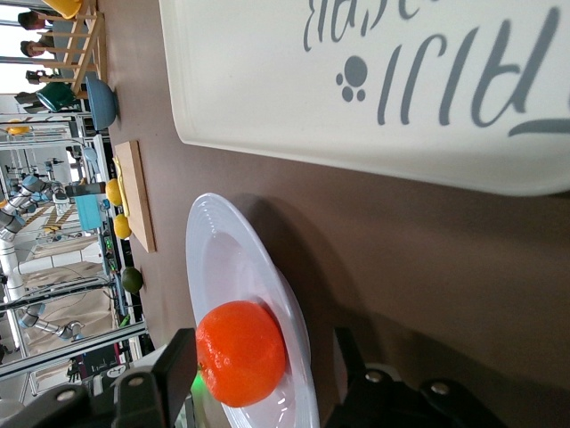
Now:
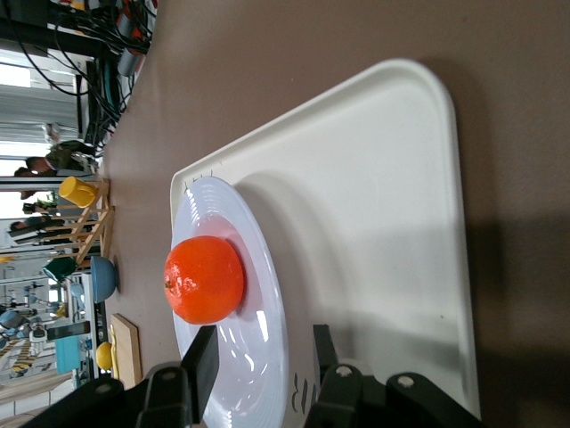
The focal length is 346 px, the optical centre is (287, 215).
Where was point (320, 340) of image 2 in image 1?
on the gripper
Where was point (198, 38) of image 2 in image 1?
out of view
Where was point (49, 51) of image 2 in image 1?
out of view
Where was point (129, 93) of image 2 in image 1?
out of view
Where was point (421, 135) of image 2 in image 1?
out of view
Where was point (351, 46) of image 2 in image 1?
out of view
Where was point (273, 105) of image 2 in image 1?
out of view
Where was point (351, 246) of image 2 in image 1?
out of view
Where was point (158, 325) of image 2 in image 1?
[154, 115]
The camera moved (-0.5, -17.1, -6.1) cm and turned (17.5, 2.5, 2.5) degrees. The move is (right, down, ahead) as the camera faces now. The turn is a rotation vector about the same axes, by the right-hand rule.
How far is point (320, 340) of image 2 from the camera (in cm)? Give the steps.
In image 1: it moves with the camera, so can't triangulate
Depth by eye ≈ 14.1 cm
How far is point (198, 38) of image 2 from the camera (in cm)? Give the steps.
In image 1: out of view, so can't triangulate
Depth by eye ≈ 38.2 cm
